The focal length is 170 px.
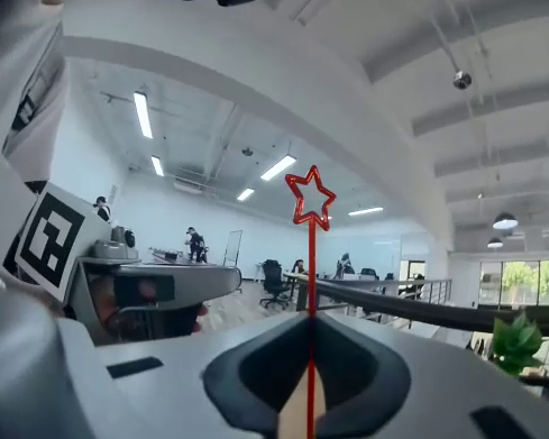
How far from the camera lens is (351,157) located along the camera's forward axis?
4.574 feet

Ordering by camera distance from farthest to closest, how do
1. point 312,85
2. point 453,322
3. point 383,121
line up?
point 383,121 > point 312,85 > point 453,322

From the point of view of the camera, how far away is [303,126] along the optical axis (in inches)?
46.66

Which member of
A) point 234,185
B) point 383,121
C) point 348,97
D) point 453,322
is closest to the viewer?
point 453,322

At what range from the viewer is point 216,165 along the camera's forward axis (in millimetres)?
4943

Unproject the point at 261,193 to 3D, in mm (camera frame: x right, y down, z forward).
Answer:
(-533, -1004, 6677)

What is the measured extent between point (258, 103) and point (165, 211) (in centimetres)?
568.2

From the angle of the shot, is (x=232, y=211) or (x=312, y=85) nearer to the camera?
(x=312, y=85)

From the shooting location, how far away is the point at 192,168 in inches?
219.12

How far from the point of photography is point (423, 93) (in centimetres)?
155.3

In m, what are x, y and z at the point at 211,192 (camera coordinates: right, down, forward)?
(-2.245, -0.960, 6.060)

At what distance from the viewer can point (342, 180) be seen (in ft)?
15.300

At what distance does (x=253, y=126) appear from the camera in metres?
3.325

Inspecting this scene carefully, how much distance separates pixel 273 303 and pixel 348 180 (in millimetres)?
3933

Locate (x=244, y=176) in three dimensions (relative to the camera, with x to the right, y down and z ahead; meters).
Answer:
(-1.056, -1.459, 5.862)

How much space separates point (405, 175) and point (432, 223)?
1708 millimetres

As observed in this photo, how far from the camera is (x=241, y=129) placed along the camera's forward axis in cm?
348.1

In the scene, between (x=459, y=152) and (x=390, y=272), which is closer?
(x=459, y=152)

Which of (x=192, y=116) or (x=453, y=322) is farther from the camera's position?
(x=192, y=116)

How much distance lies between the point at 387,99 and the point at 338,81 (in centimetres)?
129.5

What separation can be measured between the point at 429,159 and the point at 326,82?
3.250 meters

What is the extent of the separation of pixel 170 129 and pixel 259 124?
7.177 feet

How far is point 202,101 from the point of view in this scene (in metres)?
2.724
